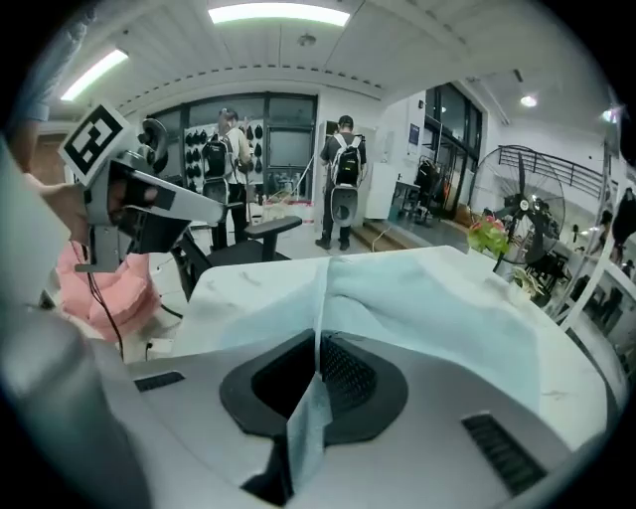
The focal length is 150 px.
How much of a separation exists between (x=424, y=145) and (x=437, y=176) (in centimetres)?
127.7

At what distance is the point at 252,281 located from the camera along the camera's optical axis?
211 millimetres

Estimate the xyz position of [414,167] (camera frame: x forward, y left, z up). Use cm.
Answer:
(277.9, -218.2, 206.3)

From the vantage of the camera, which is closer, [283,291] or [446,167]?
[283,291]

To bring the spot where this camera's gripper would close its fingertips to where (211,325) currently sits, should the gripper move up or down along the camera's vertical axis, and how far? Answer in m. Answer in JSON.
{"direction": "down", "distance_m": 0.023}

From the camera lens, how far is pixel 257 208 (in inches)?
99.38

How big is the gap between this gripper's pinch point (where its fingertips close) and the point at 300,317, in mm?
64

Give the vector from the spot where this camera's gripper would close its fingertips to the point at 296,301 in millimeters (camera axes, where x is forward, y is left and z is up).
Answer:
(81, 22, -4)

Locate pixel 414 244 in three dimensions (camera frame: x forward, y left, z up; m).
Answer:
(1.967, -1.394, 0.201)

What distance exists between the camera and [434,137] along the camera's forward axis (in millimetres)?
2790

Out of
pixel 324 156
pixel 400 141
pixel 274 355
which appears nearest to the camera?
pixel 274 355

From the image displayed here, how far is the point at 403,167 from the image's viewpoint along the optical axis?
8.963 ft

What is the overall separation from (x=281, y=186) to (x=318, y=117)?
145.2cm

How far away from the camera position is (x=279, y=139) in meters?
2.350

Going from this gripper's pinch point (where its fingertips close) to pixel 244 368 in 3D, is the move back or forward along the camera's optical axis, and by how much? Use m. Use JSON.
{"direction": "back", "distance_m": 0.047}

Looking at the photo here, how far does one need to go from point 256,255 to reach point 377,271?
79.4 centimetres

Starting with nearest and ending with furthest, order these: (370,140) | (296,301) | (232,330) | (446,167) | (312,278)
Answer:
1. (232,330)
2. (296,301)
3. (312,278)
4. (370,140)
5. (446,167)

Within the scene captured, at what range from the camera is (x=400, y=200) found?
9.995 ft

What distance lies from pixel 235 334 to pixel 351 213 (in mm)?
1809

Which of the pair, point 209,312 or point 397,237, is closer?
point 209,312

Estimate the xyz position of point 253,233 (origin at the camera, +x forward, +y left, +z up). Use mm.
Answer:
(473, 217, 82)

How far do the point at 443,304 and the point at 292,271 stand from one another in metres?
0.252

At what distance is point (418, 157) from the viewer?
2.680 meters

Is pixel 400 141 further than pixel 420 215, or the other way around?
pixel 420 215

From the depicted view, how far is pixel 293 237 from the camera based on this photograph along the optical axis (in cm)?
230.0

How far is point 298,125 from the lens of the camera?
2.285m

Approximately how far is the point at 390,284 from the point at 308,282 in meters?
0.128
